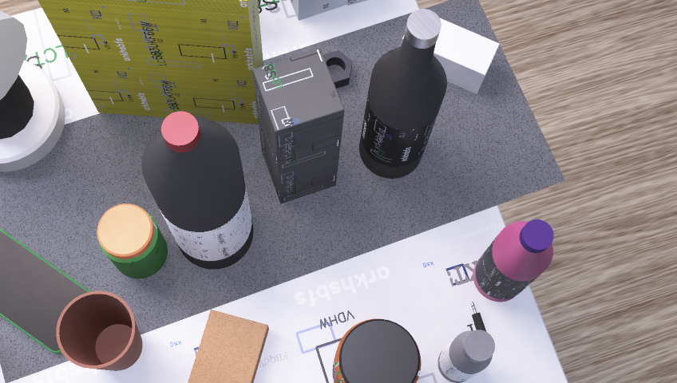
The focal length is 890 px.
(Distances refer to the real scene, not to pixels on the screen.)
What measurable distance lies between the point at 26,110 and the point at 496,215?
549mm

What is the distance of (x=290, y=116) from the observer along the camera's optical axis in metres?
0.83

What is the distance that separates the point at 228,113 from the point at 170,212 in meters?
0.25

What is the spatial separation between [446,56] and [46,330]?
0.55m

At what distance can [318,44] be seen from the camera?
1100 millimetres

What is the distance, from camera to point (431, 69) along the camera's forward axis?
83.8 cm

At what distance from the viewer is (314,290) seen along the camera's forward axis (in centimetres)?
100.3

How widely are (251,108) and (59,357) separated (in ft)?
1.14

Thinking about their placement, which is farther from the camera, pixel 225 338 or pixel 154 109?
pixel 154 109

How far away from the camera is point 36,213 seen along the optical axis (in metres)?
1.02

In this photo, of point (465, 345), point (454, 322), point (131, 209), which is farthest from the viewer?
point (454, 322)

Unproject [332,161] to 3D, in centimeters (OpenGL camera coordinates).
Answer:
(-0.6, 3.2, -95.8)

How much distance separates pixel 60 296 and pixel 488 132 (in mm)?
529

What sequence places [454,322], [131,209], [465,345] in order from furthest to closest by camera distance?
[454,322], [131,209], [465,345]

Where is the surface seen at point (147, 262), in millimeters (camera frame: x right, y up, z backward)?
(-203, -76, -947)

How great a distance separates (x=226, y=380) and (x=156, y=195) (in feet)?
0.83

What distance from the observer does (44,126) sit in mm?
1014

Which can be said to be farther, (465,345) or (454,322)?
(454,322)

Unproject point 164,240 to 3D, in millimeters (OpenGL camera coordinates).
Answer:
(-192, -54, -983)

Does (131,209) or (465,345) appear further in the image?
(131,209)

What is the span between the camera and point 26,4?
2.15 m

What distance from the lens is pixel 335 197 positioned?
3.406 feet

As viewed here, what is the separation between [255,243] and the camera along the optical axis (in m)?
1.02
